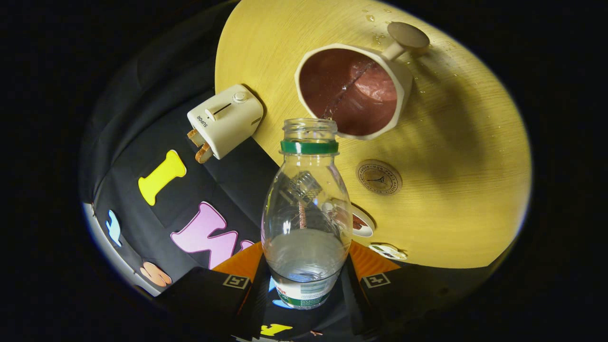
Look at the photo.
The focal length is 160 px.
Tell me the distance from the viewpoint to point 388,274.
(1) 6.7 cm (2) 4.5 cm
1
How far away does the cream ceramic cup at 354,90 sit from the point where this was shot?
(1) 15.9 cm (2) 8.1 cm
1
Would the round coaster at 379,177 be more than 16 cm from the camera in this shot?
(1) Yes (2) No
1
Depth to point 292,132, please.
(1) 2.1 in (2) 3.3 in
2
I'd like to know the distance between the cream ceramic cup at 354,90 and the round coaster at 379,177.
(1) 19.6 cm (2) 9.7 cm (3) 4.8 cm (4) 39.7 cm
1
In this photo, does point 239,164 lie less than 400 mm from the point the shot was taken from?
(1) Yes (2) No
2
